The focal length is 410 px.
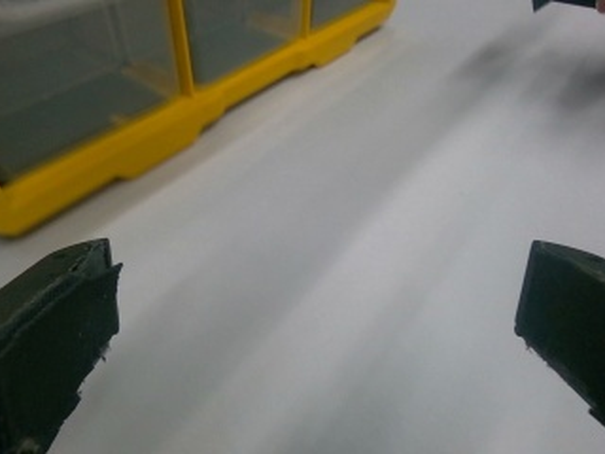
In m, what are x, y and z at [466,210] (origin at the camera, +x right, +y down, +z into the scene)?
(0.089, -0.009, 0.228)

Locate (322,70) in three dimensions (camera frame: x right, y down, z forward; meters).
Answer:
(0.016, -0.130, 0.341)

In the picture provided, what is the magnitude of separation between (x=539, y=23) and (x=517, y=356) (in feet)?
1.349

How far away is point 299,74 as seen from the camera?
1.093 ft

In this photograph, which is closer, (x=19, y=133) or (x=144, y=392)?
(x=144, y=392)

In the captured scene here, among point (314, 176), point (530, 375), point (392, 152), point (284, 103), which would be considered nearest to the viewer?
point (530, 375)

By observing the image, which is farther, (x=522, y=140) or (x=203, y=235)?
(x=522, y=140)

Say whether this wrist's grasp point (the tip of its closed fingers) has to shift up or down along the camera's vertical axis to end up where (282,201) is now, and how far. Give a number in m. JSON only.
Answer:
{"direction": "up", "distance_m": 0.020}

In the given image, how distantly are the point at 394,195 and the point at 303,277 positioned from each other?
3.10 inches

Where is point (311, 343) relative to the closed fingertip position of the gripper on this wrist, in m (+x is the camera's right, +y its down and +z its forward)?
(-0.001, 0.041, 0.053)

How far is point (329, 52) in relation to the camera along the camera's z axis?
34.4 centimetres

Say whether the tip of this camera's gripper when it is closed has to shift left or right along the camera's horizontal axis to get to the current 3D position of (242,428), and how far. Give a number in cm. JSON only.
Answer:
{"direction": "left", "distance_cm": 2.5}

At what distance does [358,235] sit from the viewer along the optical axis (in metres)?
0.210

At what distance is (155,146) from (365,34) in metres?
0.260

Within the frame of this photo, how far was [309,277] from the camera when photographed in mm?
190

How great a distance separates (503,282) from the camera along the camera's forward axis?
0.640 feet

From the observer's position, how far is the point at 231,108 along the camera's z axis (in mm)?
291

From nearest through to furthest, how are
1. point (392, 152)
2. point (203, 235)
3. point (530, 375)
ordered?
point (530, 375)
point (203, 235)
point (392, 152)

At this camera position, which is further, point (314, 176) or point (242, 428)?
point (314, 176)

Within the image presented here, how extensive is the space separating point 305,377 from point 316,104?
20.6cm

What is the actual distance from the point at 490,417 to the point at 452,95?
24.5 centimetres

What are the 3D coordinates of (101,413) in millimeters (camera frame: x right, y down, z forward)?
(-72, 66, 141)

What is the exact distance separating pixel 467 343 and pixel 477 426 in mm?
33

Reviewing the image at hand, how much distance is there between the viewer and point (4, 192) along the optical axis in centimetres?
18.1

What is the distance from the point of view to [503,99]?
321 millimetres

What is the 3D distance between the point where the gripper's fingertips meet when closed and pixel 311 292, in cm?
7.5

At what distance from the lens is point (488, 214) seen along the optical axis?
0.227 m
